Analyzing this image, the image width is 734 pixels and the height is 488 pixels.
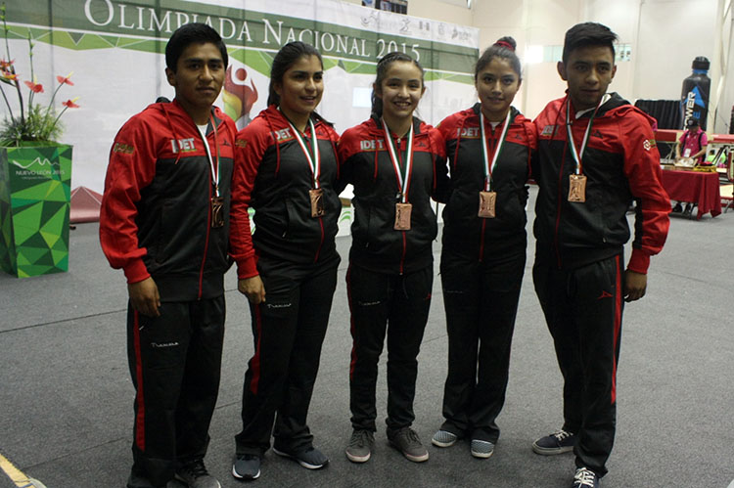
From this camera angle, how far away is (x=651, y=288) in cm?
488

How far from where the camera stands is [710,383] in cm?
308

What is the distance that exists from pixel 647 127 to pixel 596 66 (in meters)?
0.25

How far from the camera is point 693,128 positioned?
31.7ft

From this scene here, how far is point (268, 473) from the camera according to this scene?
2.18 meters

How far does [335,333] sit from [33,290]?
219 centimetres

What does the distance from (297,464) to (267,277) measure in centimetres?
71

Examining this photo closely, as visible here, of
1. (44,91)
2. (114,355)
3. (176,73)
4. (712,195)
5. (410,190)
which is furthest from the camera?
(712,195)

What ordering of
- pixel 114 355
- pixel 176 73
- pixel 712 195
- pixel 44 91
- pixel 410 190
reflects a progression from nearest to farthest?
pixel 176 73 → pixel 410 190 → pixel 114 355 → pixel 44 91 → pixel 712 195

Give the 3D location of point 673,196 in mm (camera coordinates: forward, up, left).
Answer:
(8680, 656, -4198)

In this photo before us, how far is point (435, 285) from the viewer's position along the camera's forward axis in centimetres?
487

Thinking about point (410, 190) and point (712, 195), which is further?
point (712, 195)

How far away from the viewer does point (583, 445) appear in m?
2.12

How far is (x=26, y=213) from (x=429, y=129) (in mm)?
3511

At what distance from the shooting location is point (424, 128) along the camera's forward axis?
2.24 meters

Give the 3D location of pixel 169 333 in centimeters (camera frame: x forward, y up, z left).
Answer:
(181, -26, 56)

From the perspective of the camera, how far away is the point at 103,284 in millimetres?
4535

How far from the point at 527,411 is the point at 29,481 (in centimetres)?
191

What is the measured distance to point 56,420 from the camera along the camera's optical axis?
252 centimetres

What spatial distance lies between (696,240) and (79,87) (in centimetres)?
683

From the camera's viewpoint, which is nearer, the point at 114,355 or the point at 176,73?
the point at 176,73

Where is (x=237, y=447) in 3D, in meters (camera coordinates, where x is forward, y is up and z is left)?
(2.21, -0.71, 0.45)

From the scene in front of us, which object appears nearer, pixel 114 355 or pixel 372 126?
pixel 372 126
